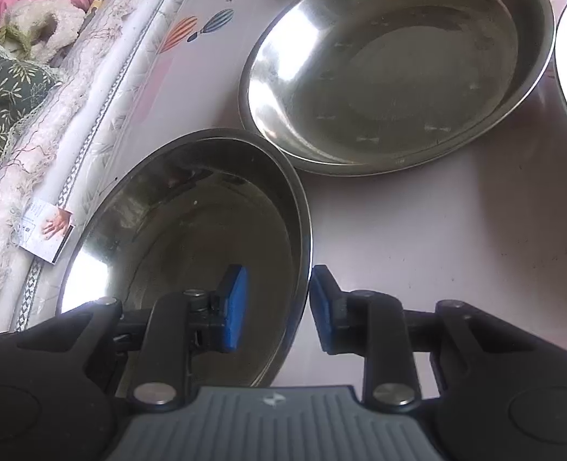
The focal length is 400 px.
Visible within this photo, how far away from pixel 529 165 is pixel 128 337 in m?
0.18

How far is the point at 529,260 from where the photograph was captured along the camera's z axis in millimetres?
149

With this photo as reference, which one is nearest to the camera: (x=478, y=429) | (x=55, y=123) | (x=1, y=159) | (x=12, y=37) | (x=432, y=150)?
(x=478, y=429)

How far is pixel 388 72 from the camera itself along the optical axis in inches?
9.32

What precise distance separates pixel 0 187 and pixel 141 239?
0.846 feet

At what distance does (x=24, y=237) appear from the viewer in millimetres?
374

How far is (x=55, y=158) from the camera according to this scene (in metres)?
0.41

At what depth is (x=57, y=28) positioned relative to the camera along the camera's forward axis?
1.752ft

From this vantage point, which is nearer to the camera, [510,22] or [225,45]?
[510,22]

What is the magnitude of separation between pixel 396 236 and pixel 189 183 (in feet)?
0.36

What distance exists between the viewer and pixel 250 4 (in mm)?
386

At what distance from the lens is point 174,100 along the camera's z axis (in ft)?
1.20

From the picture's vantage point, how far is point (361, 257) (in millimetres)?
195

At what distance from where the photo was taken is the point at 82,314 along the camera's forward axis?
8.6cm

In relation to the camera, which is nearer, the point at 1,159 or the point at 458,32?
the point at 458,32

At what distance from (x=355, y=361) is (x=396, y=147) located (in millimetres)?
112

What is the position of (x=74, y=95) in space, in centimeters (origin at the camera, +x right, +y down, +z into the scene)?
(-26.4, -16.3, 44.3)

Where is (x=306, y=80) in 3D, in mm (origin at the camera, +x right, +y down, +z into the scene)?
(16, -102, 266)

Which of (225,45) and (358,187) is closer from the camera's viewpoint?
(358,187)

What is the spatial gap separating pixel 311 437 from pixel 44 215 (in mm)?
434

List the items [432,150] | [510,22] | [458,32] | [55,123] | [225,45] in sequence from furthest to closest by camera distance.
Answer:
[55,123], [225,45], [458,32], [510,22], [432,150]

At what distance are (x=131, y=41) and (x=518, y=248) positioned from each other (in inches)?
23.55

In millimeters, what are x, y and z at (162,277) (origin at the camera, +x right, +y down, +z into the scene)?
(-64, 26, 211)
